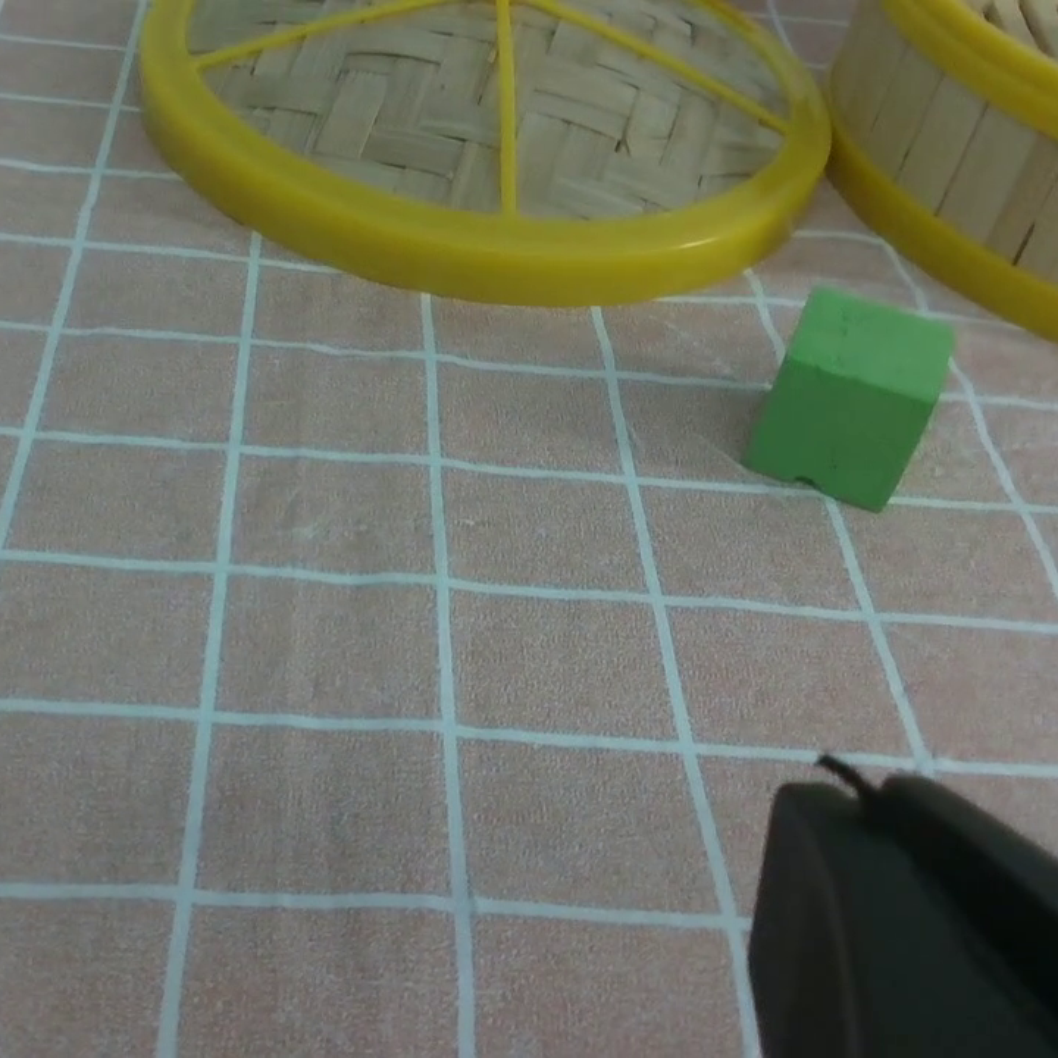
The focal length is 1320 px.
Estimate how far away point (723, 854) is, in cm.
24.8
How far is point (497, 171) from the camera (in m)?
0.372
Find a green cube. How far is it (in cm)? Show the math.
Pixel: (850, 398)
Edges: (815, 488), (888, 306)
Apparent span = √((888 − 815)² + (488 − 306)²) = 196 px
Physical span ≈ 4.7 cm
Depth = focal length × physical span / apparent span = 1320 × 4.7 / 196 = 31.7 cm
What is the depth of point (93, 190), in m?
0.387
